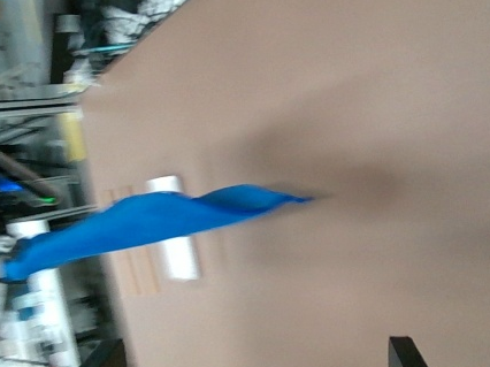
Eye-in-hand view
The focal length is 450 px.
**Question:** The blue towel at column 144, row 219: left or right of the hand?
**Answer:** left

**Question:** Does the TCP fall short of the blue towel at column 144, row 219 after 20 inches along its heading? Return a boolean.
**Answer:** false

